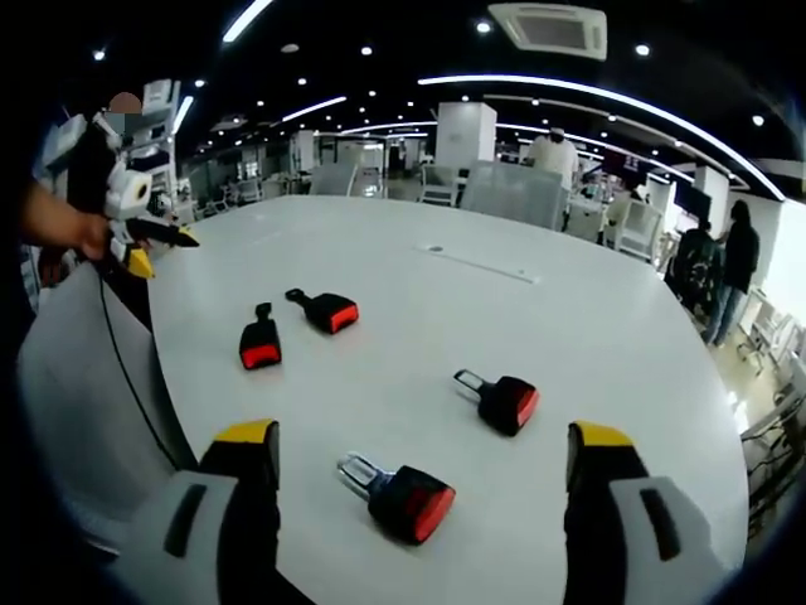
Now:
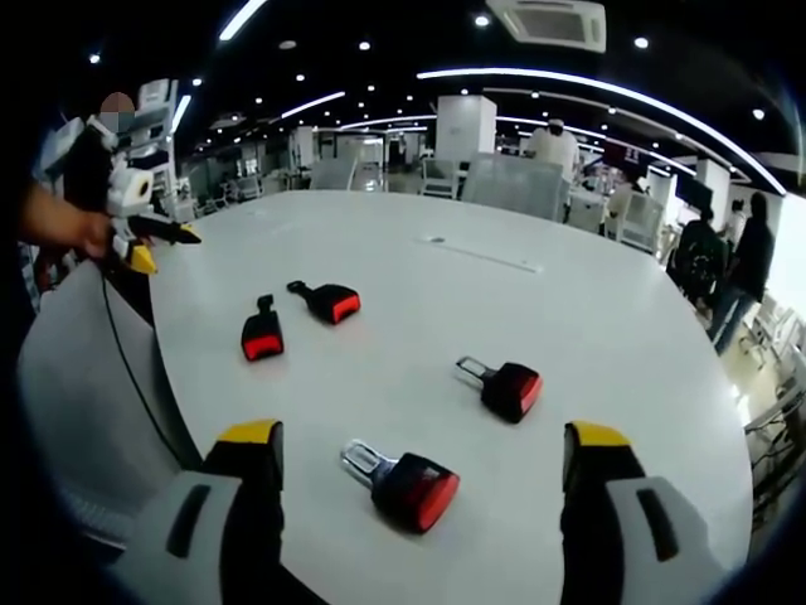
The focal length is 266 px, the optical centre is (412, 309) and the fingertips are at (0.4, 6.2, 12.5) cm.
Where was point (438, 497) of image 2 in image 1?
[434, 509]
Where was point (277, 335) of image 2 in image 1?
[275, 345]
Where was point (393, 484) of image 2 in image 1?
[390, 496]
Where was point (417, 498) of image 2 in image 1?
[413, 510]
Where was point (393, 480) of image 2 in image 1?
[390, 492]
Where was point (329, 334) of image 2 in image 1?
[326, 344]
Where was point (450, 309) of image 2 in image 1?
[447, 320]
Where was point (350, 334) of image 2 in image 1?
[348, 344]
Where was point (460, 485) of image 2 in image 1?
[455, 499]
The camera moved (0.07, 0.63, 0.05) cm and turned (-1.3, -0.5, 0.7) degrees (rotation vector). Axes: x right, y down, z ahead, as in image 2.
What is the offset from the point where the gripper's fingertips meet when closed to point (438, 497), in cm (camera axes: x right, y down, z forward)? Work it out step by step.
Match in image 1: (434, 509)
Lens distortion: too large to triangulate
Estimated depth ≈ 13.4 cm
Right of the camera ≈ 1.6 cm
Down from the camera ≈ 11.6 cm
From the fingertips = (right, down, depth) - fingertips = (1.6, 11.6, 13.4) - (0.4, 6.2, 12.5) = (1.2, 5.4, 0.9) cm
If I closed now, would that point be between the fingertips? no
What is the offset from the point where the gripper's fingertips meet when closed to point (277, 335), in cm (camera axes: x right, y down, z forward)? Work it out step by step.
Match in image 1: (275, 345)
Lens distortion: small
With the camera's turn undone = (275, 345) rotated by (1.3, 0.5, -0.7) degrees = (279, 340)
Shift in y = 340 - 335 = 5 px, too small to triangulate
Estimated depth ≈ 27.4 cm
Right of the camera ≈ -15.4 cm
Down from the camera ≈ 3.0 cm
From the fingertips = (right, down, depth) - fingertips = (-15.4, 3.0, 27.4) - (0.4, 6.2, 12.5) = (-15.8, -3.2, 14.9) cm
If I closed now, would that point be between the fingertips? no
